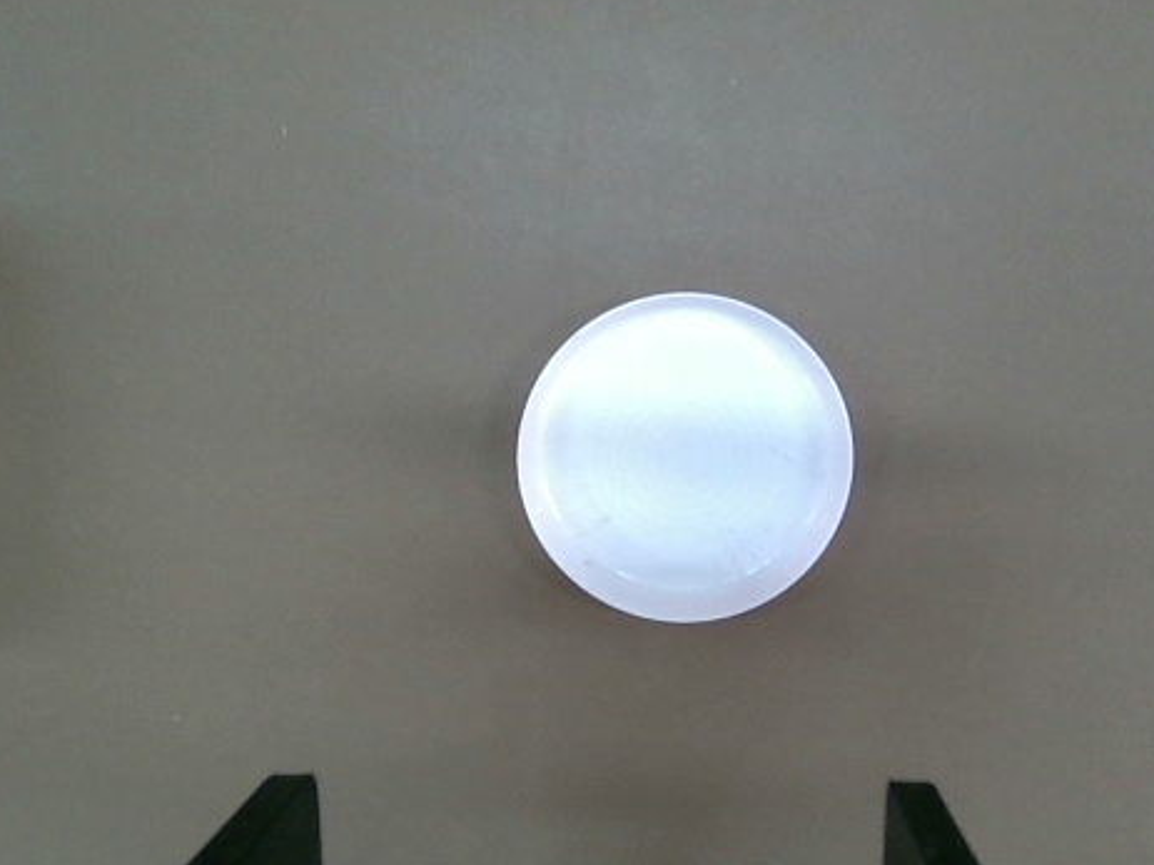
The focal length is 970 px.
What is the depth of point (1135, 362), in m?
0.540
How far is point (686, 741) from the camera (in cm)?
58.0
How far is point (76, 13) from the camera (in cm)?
50.4
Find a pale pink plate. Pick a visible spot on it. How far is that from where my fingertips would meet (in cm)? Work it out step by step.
Where the fingertips would meet: pixel (610, 803), depth: about 16.4 cm
Pale pink plate: pixel (686, 457), depth: about 54.1 cm
Forward = object depth - fingertip depth = 54.1 - 16.4 = 37.7 cm
Right of the fingertips: about 1.8 cm
Down from the fingertips: about -5.7 cm
Distance = sqrt(forward^2 + right^2 + down^2) = sqrt(37.7^2 + 1.8^2 + (-5.7)^2) = 38.2 cm
